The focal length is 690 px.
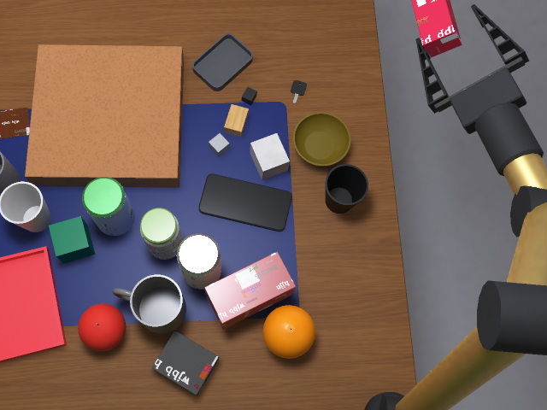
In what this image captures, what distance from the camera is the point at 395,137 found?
2158 millimetres

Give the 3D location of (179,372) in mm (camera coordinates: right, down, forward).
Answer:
(-148, 263, 1077)

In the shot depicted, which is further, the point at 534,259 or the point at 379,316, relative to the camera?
the point at 379,316

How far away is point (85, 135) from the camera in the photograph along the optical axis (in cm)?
116.0

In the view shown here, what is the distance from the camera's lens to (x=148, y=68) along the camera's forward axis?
3.947 feet

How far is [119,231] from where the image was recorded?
3.746 feet

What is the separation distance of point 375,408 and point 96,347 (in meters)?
0.442

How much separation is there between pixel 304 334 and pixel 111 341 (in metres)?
0.298

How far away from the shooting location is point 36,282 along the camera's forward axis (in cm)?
113.1

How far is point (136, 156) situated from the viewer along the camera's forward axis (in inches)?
45.45

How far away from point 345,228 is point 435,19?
39.3 cm

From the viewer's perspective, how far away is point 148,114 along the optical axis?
1178 millimetres

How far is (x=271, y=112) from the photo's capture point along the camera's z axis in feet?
4.091

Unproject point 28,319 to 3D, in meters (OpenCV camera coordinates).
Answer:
(-0.399, 0.186, 1.113)

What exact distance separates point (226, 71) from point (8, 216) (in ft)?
1.512

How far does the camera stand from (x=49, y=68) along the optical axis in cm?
119.3

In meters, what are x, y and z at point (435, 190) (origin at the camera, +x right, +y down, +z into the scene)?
(0.490, -0.043, 2.114)

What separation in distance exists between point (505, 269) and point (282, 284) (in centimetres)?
118.3

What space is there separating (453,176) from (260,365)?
121.4cm
